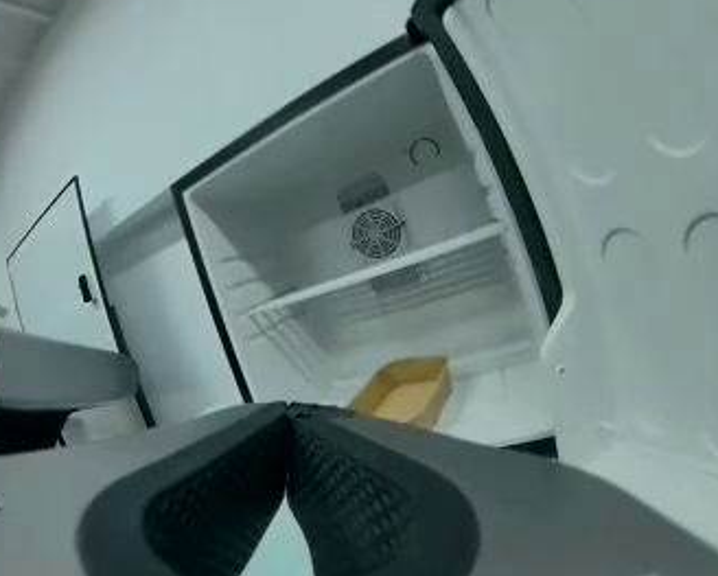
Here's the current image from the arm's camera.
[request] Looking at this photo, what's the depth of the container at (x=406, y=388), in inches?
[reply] Maybe 20.7 in.
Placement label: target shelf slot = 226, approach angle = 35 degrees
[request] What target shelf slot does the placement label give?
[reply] Slot 226
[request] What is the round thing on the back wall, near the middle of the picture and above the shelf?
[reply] A fan cover
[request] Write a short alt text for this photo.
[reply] A gripper in front of an open, nearly empty fridge with a yellowish tray at the bottom.
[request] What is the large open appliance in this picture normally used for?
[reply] It is normally used to keep food and drinks cold.
